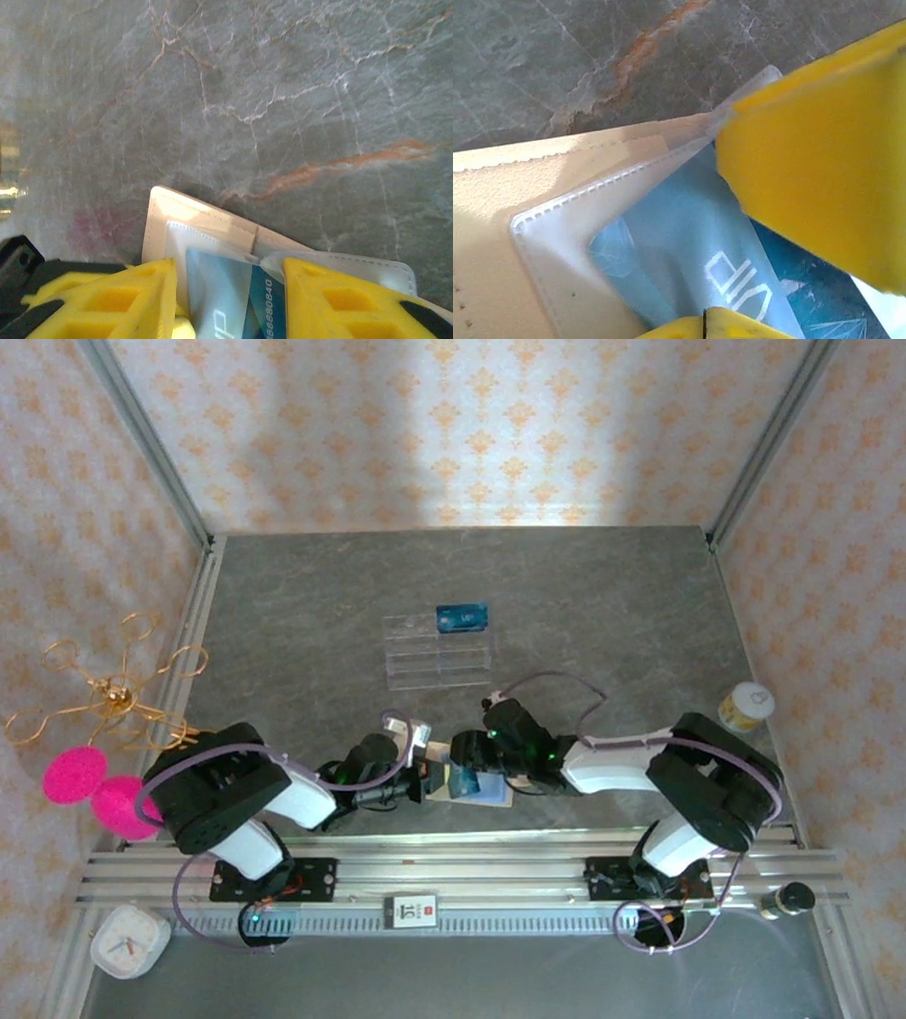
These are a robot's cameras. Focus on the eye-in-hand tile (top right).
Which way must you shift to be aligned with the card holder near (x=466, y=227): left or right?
left
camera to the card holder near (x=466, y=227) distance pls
0.078 m
